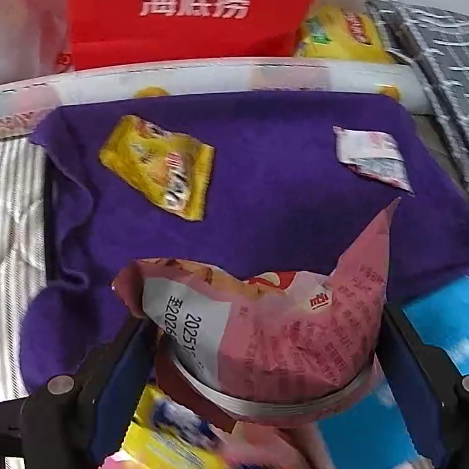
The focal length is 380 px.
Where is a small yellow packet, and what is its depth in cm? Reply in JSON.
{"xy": [156, 172], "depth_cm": 25.0}
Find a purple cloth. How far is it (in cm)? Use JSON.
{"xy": [275, 152], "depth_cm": 33.0}
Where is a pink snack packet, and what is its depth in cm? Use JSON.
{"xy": [275, 326], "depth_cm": 9.0}
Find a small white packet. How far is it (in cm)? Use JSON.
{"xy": [373, 152], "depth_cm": 33.5}
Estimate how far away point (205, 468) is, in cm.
14.4
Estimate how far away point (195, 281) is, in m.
0.09
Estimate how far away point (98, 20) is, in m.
0.28
